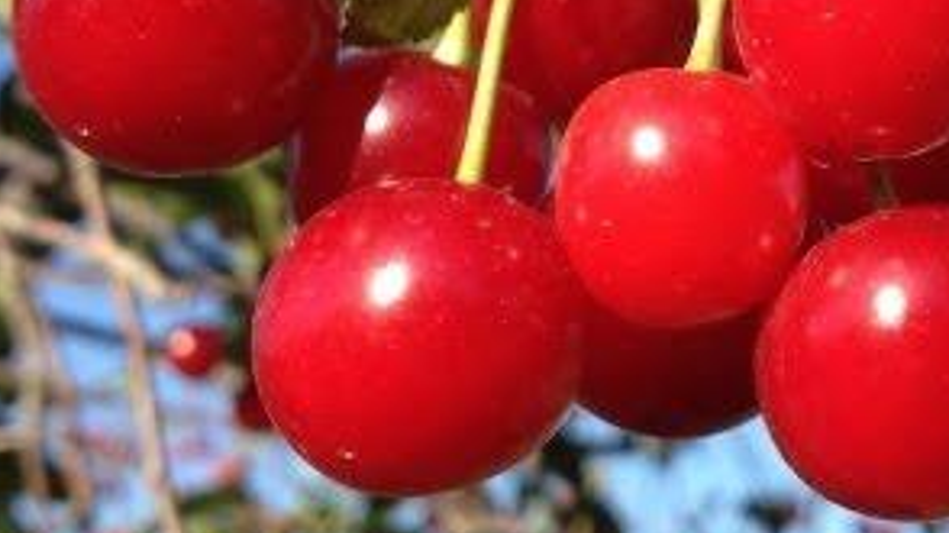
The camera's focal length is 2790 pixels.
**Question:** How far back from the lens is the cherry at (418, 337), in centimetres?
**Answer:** Seen from the camera, the cherry at (418, 337) lies at a depth of 18.7 cm.

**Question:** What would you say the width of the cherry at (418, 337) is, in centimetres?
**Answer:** Edge to edge, the cherry at (418, 337) spans 2.1 cm.

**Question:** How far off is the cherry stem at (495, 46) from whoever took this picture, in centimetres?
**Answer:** Measured from the camera, the cherry stem at (495, 46) is 20.2 cm away.

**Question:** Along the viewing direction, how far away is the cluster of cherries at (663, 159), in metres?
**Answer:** The estimated depth of the cluster of cherries at (663, 159) from the camera is 0.187 m.

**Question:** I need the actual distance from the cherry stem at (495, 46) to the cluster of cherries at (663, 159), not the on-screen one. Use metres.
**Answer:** The 3D distance between the cherry stem at (495, 46) and the cluster of cherries at (663, 159) comes to 0.021 m.

